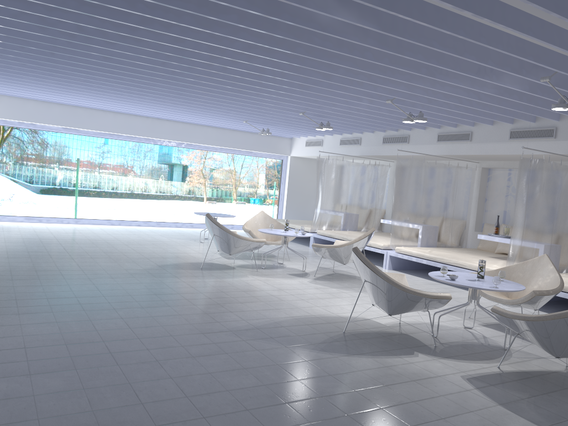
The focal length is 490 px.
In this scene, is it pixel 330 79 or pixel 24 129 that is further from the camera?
pixel 24 129

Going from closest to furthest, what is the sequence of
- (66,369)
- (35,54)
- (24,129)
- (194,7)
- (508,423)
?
(508,423), (66,369), (194,7), (35,54), (24,129)

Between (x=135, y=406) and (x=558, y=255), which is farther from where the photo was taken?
(x=558, y=255)

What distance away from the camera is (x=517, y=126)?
7334 mm

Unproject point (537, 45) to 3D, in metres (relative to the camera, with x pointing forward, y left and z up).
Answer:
(4.14, -2.13, 1.41)

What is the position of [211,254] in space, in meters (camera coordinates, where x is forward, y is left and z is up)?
(8.02, 1.19, -0.67)

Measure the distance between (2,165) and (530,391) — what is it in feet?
37.3

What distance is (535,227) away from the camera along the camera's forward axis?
639 cm

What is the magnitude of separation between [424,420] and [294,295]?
2.89 metres

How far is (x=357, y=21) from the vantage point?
3.59 metres

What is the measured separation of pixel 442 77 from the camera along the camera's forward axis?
5.07 meters

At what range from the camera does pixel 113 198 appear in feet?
40.6

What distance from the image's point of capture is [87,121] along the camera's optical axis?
10234 millimetres

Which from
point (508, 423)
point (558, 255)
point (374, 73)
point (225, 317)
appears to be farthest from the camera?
point (558, 255)

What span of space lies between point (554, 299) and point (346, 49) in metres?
4.70

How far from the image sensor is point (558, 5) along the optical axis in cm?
308

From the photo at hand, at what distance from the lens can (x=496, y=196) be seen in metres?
8.93

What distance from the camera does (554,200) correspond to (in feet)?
21.4

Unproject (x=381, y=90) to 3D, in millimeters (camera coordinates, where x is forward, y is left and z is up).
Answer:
(6028, -1200, 1506)

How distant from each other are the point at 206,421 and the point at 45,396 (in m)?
0.88

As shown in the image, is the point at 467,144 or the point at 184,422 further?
the point at 467,144

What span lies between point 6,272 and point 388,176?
8.21 meters

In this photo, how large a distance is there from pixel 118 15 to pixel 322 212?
6603 mm
